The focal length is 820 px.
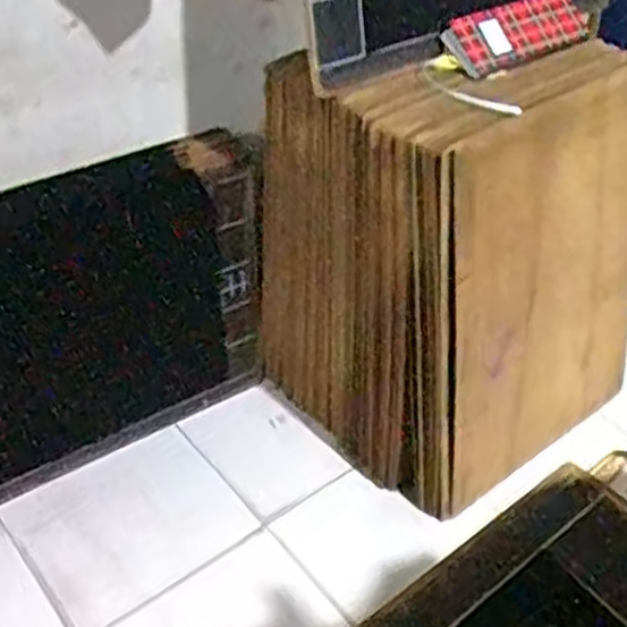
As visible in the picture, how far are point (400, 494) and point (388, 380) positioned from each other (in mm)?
268

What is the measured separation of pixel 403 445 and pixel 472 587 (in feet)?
3.241

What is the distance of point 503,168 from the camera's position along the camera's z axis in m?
1.400

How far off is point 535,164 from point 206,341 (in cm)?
80.8

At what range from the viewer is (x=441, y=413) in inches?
63.66

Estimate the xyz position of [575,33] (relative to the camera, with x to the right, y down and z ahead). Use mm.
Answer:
(485, -519, 1512)

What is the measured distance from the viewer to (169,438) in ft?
6.023

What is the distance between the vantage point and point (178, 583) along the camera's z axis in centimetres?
156.3

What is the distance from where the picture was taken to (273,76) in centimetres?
145.2

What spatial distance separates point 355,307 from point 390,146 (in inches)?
16.06

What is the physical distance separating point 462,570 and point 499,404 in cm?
97.2

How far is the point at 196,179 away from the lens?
1.609 metres

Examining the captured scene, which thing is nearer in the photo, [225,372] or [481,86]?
[481,86]

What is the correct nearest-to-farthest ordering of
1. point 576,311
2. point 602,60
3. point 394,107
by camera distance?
point 394,107 → point 602,60 → point 576,311

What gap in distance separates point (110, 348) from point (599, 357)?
3.539ft

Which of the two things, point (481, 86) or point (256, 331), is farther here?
point (256, 331)

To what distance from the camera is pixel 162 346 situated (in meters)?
1.811

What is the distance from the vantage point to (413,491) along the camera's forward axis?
5.718ft

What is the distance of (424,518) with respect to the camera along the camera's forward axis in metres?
1.715

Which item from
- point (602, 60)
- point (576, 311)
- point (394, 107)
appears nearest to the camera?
point (394, 107)

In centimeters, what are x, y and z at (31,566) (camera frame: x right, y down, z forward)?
(-54.0, 48.4, 159.5)

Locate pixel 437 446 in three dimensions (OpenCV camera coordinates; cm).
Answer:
(25.0, 26.8, 165.9)
